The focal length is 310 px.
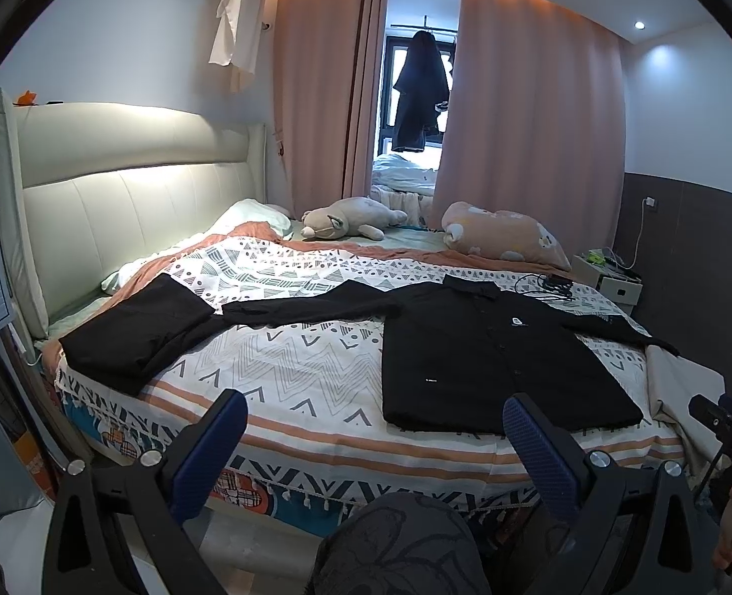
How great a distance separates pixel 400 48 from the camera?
1.95 metres

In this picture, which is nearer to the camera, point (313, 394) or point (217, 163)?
point (313, 394)

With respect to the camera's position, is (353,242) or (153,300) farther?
(353,242)

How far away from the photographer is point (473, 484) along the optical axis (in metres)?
0.34

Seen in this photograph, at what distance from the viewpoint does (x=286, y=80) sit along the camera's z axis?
165.2cm

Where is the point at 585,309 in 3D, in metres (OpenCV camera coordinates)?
(0.728, 0.034, 0.838)

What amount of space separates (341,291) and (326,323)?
0.580ft

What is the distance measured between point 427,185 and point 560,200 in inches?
35.56

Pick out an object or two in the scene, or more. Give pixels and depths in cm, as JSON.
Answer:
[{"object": "folded black garment", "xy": [138, 332], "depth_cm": 45.4}]

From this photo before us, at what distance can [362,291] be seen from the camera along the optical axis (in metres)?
0.84

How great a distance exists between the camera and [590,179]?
155.1 centimetres

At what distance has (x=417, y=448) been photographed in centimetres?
36.2

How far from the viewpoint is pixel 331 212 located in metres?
1.51

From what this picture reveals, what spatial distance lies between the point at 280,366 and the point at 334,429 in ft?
0.59

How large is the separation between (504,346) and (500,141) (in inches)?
60.63

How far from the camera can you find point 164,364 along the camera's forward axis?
437 mm

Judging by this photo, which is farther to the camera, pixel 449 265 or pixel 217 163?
pixel 217 163

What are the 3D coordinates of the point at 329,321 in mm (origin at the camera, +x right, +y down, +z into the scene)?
(-82, 53, 683)
